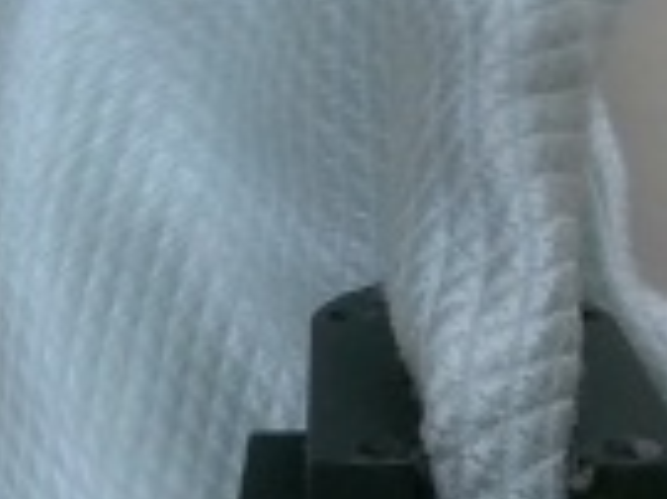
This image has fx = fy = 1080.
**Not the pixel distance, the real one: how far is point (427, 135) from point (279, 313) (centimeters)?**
2.8 cm

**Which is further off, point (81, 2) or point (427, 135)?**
point (81, 2)

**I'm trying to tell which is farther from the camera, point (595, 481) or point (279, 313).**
point (279, 313)

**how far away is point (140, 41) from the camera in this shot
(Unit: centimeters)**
12.2 cm

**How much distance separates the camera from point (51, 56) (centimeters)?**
12.7 cm

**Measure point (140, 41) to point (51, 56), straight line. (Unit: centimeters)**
1.3 cm

